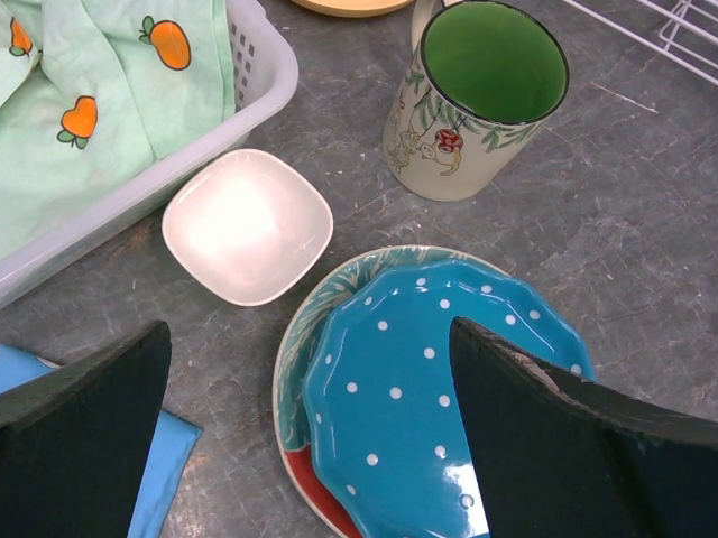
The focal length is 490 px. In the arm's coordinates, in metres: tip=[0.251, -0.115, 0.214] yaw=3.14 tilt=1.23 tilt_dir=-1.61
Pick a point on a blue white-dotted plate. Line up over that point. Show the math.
Blue white-dotted plate: at (390, 445)
Going straight down, the gripper lands at: (283, 392)
Gap right in the picture ≈ 0.069 m
Gap up in the picture ≈ -0.033 m
Picture right, in the arm's axes = (cos(yaw), sin(yaw)) = (cos(3.14), sin(3.14)) = (-1.000, 0.002)
Picture up, in the arm's axes = (-sin(yaw), cos(yaw)) = (-0.002, -1.000)
Move = gap right × picture right + gap up × picture up = 0.069 × (-1.000, 0.002) + (-0.033) × (-0.002, -1.000) = (-0.069, 0.033) m
Target = tip + move = (0.251, -0.115) + (-0.069, 0.033) = (0.182, -0.082) m
Length of the move = √((-0.069)² + 0.033²) = 0.076 m
Lined up to begin with (within 0.02 m)? 0.076 ≥ 0.02, so no
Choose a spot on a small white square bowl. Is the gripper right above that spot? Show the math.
Small white square bowl: at (248, 215)
Going straight down, the gripper lands at: (283, 392)
Gap right in the picture ≈ -0.027 m
Gap up in the picture ≈ 0.127 m
Picture right, in the arm's axes = (cos(yaw), sin(yaw)) = (cos(3.14), sin(3.14)) = (-1.000, 0.002)
Picture up, in the arm's axes = (-sin(yaw), cos(yaw)) = (-0.002, -1.000)
Move = gap right × picture right + gap up × picture up = -0.027 × (-1.000, 0.002) + 0.127 × (-0.002, -1.000) = (0.027, -0.127) m
Target = tip + move = (0.251, -0.115) + (0.027, -0.127) = (0.278, -0.242) m
Length of the move = √(0.027² + (-0.127)²) = 0.130 m
Lined up (within 0.02 m)? 0.130 ≥ 0.02, so no
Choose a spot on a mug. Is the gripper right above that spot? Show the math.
Mug: at (482, 89)
Going straight down, the gripper lands at: (283, 392)
Gap right in the picture ≈ 0.153 m
Gap up in the picture ≈ 0.230 m
Picture right, in the arm's axes = (cos(yaw), sin(yaw)) = (cos(3.14), sin(3.14)) = (-1.000, 0.002)
Picture up, in the arm's axes = (-sin(yaw), cos(yaw)) = (-0.002, -1.000)
Move = gap right × picture right + gap up × picture up = 0.153 × (-1.000, 0.002) + 0.230 × (-0.002, -1.000) = (-0.153, -0.230) m
Target = tip + move = (0.251, -0.115) + (-0.153, -0.230) = (0.098, -0.345) m
Length of the move = √((-0.153)² + (-0.230)²) = 0.276 m
Lined up (within 0.02 m)? 0.276 ≥ 0.02, so no
